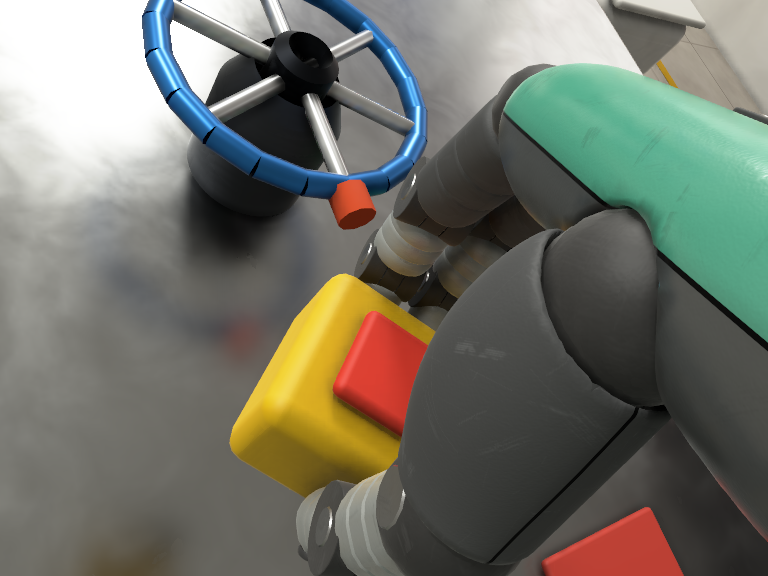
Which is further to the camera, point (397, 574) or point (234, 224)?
point (234, 224)

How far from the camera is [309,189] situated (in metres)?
0.381

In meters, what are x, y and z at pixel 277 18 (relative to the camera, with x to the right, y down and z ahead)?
(-0.070, -0.177, 0.438)

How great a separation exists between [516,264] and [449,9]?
2.426 ft

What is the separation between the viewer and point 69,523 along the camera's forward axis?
0.334m

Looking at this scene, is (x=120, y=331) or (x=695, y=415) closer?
(x=695, y=415)

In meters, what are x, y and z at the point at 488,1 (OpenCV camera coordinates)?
(0.130, -0.355, 0.826)

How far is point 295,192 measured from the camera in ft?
1.254

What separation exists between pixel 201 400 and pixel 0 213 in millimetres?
161

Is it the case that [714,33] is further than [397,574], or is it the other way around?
[714,33]

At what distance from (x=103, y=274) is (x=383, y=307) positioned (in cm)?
26.0

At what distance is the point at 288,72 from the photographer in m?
0.406

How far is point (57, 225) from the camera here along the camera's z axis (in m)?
0.407

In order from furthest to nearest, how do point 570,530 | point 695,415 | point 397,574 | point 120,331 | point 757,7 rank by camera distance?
point 757,7 → point 570,530 → point 120,331 → point 397,574 → point 695,415

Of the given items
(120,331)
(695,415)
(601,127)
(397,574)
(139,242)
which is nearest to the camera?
(695,415)

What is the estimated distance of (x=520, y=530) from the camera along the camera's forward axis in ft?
0.368

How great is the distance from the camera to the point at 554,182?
0.118 metres

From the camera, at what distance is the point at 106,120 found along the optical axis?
18.14 inches

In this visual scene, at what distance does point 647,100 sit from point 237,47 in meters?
0.351

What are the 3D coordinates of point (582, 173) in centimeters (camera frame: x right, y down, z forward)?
(3.3, -1.9, 11.0)

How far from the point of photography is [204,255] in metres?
0.448

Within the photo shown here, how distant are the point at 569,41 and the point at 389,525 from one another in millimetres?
881

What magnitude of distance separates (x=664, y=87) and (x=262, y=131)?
336 mm
